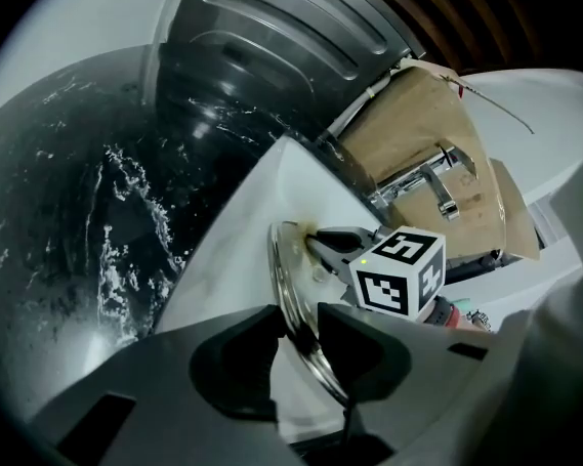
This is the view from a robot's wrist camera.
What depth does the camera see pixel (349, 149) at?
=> Approximately 14.1 inches.
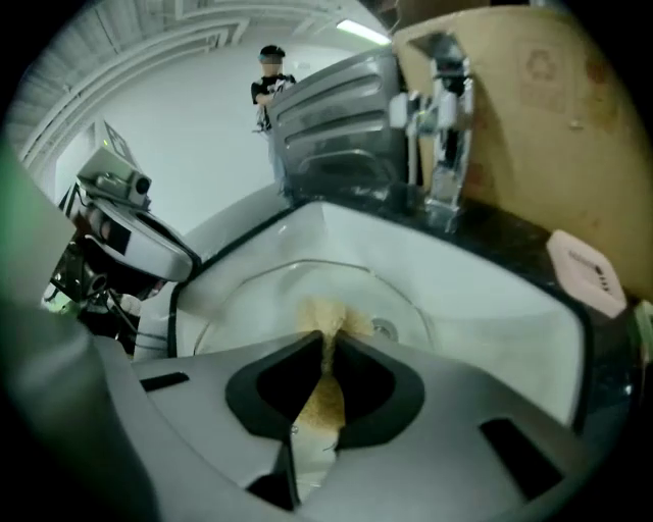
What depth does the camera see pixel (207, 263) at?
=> Approximately 8.3 inches.
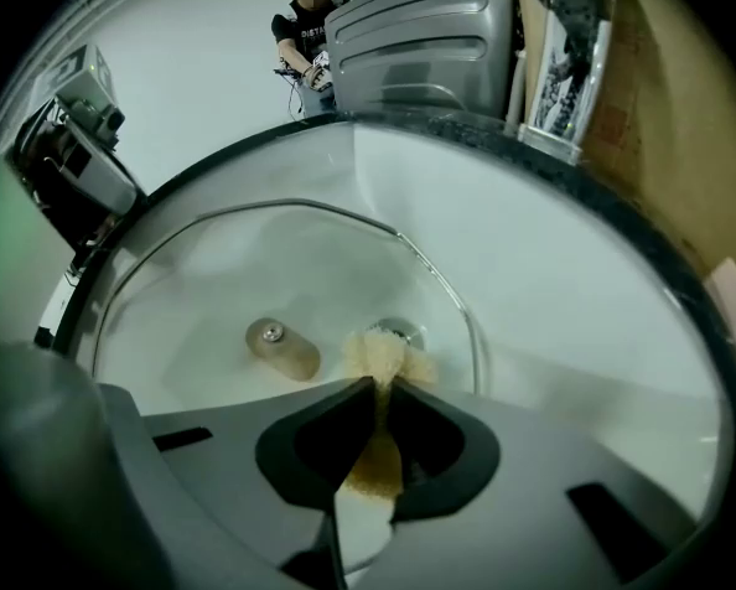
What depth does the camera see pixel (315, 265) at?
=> Approximately 8.0 inches.
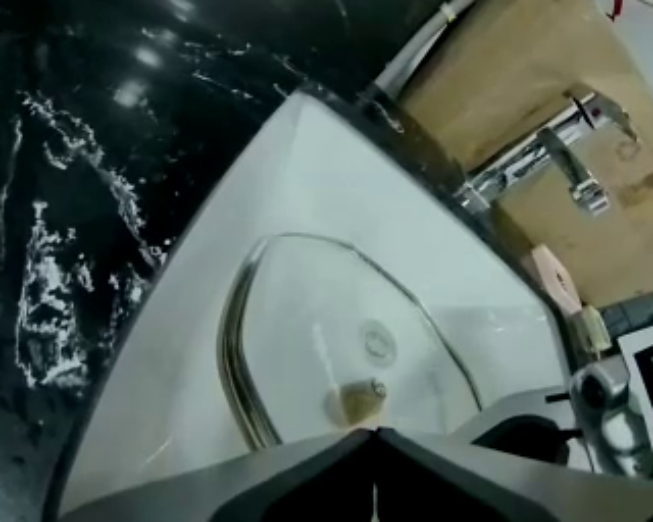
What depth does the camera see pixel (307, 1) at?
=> Approximately 14.0 inches.
